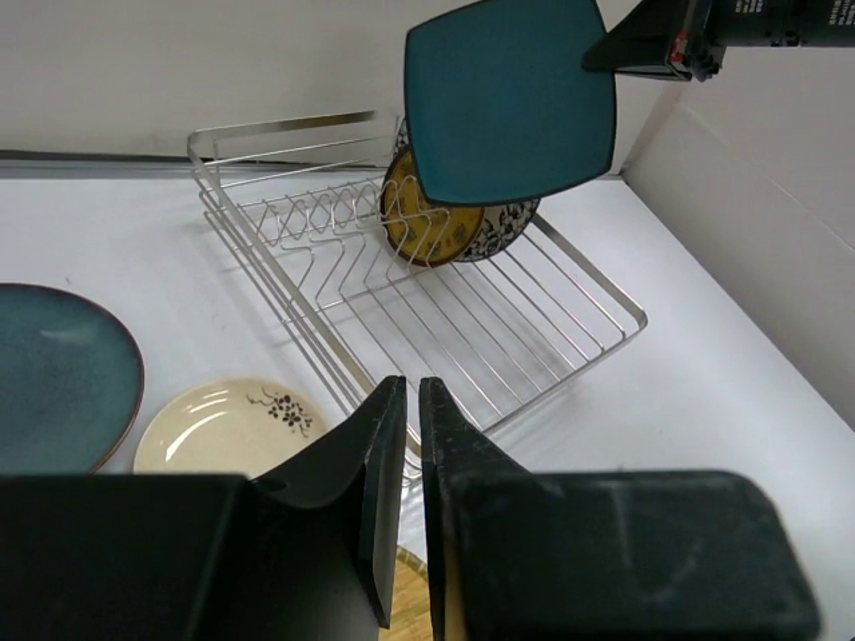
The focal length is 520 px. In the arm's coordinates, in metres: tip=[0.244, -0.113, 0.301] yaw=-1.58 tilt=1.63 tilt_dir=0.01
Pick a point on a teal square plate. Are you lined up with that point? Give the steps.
Teal square plate: at (512, 123)
Spot straight below the gripper: (302, 629)
Offset right in the image ≈ 0.101 m
Offset up in the image ≈ 0.356 m
Image right, in the arm's axes = (cos(yaw), sin(yaw)) = (cos(-1.58), sin(-1.58)) = (-0.009, -1.000)
Image up, in the arm's axes = (-sin(yaw), cos(yaw)) = (1.000, -0.009)
Move = offset right * image right + offset up * image up = 0.101 * (-0.009, -1.000) + 0.356 * (1.000, -0.009) = (0.355, -0.104) m
New position = tip + move = (0.244, -0.113) + (0.355, -0.104) = (0.599, -0.217) m
Distance to move = sqrt(0.355^2 + (-0.104)^2) = 0.370 m
Lined up (within 0.02 m)? 0.370 >= 0.02, so no
